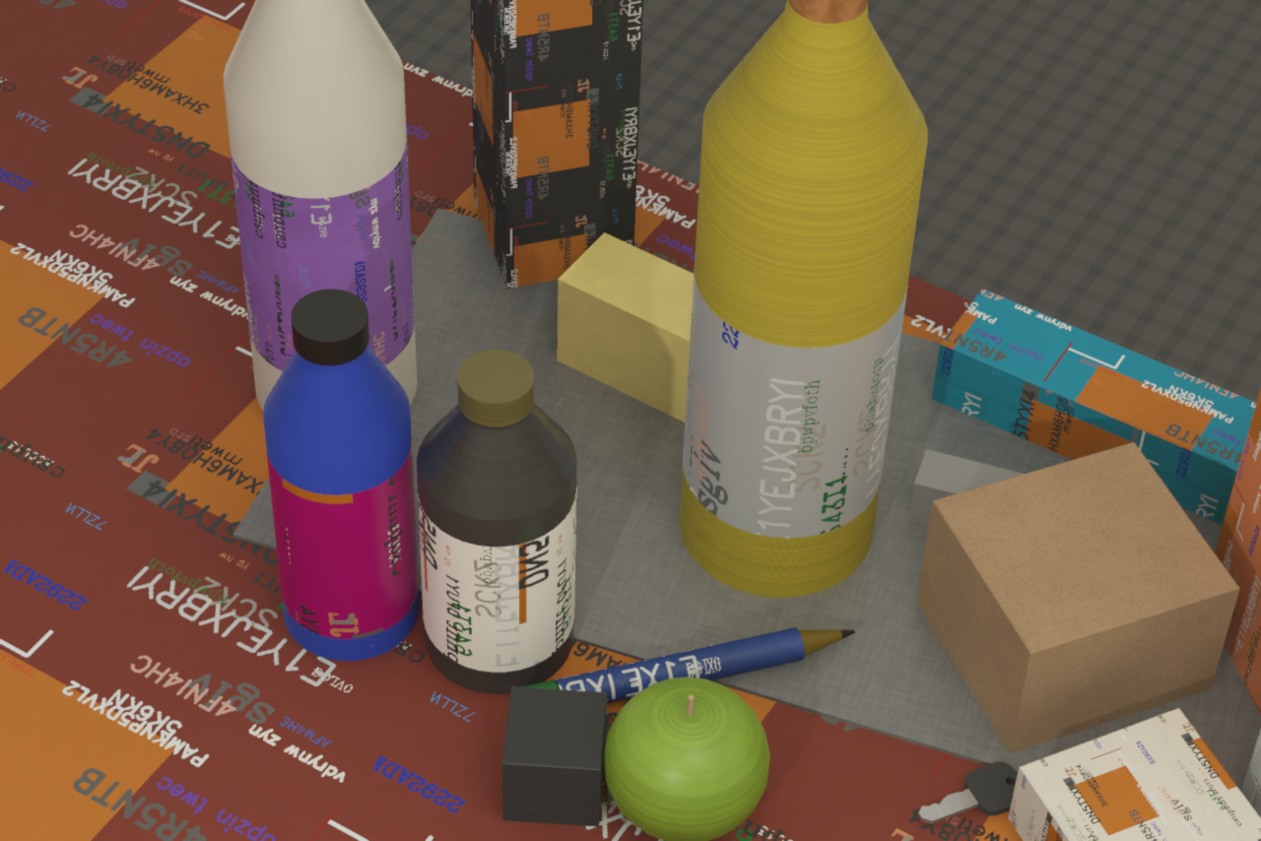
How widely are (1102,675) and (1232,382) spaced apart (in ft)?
4.616

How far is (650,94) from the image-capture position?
2.740 m

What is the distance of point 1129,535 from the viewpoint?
44.60 inches

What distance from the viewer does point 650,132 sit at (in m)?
2.698

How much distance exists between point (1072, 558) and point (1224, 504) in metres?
0.131

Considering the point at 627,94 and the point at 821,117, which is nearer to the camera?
the point at 821,117

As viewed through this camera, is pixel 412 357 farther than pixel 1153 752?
Yes

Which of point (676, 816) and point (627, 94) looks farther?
point (627, 94)

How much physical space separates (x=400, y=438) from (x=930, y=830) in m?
0.271

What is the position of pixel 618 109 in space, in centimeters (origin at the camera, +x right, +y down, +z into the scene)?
(-0.6, -14.5, 126.3)

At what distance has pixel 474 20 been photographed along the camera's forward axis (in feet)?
4.188

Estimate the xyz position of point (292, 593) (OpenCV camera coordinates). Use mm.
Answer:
(-143, 73, 1145)

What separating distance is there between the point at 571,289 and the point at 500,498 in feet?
0.675

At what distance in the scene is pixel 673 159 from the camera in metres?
2.671

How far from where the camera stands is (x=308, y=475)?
3.542 ft

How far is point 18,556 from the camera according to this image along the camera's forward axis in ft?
3.940

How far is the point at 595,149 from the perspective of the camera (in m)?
1.276

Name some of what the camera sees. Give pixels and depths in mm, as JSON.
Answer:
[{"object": "cube", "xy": [554, 756], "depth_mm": 1084}, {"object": "bottle", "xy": [497, 532], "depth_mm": 1077}]
